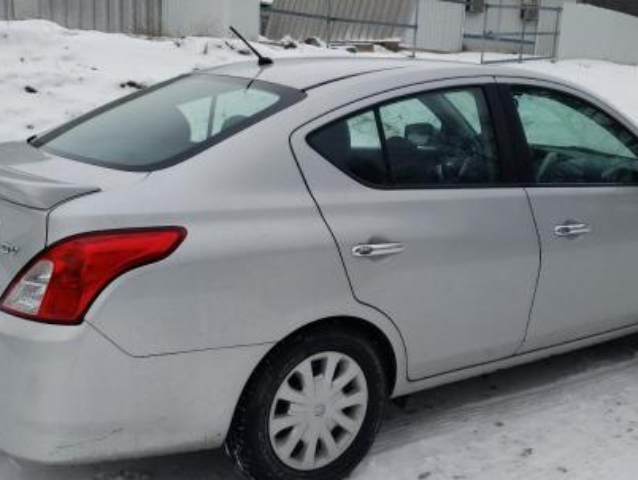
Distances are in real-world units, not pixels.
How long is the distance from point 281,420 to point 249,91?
4.36 ft

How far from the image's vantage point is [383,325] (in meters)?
3.07

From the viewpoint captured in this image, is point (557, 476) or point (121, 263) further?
point (557, 476)

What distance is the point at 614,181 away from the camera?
3.97m

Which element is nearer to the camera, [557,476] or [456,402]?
[557,476]

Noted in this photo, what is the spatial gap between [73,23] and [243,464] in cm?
1707

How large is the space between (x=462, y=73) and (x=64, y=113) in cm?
784

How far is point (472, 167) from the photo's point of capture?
3.46 m

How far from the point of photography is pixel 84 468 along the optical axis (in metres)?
3.19

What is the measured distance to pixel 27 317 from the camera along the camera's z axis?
249cm

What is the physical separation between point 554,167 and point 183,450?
7.02 ft

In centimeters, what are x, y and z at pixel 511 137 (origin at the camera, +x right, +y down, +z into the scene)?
(85, -45, 359)

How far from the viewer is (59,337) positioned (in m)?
2.44

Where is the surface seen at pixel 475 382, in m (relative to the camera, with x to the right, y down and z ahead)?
(0.81, 0.74, 4.18)

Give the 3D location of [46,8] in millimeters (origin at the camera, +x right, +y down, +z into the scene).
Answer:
(-5896, -4999, 17875)

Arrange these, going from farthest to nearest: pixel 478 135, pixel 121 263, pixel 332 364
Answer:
pixel 478 135, pixel 332 364, pixel 121 263

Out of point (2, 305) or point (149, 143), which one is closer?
point (2, 305)

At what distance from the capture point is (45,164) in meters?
3.05

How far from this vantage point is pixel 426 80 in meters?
3.42

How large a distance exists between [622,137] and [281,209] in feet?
6.92

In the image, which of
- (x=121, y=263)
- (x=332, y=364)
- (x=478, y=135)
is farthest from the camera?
(x=478, y=135)

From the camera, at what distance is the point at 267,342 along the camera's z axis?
2.75m

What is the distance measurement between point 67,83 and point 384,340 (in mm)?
9125
